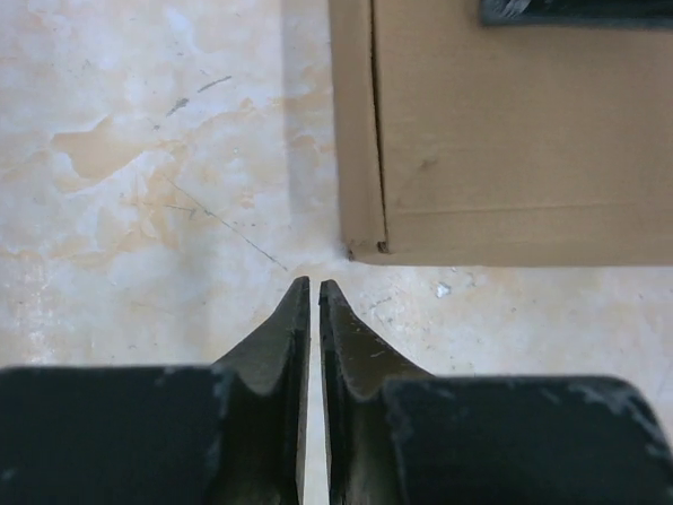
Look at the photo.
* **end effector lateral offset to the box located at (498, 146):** 0.07 m to the right.
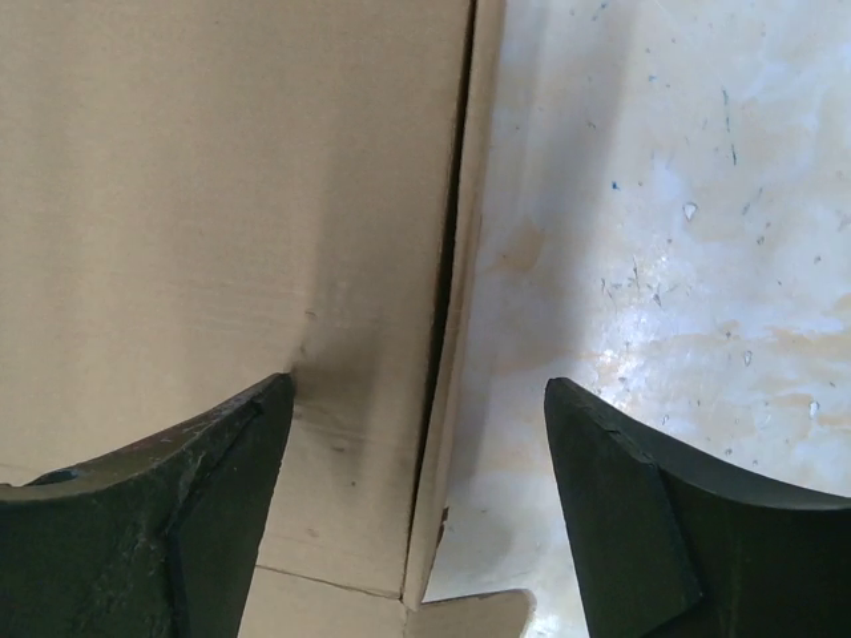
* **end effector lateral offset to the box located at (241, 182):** 0.05 m to the left.
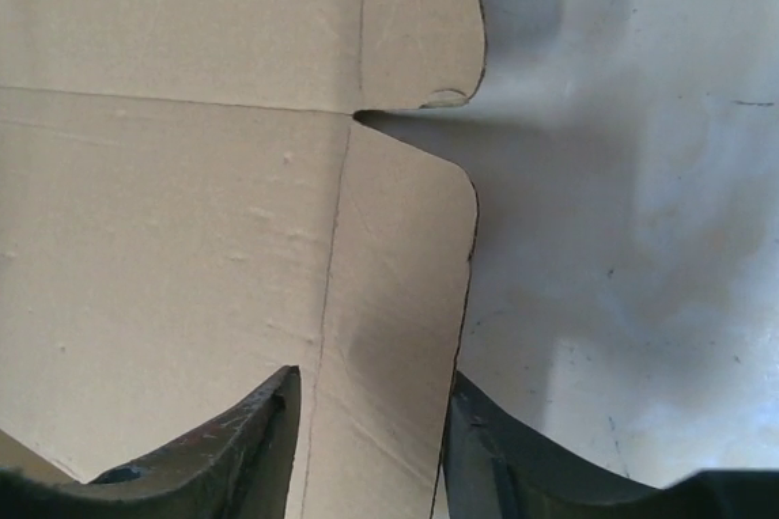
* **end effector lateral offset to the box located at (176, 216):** 0.07 m to the left.
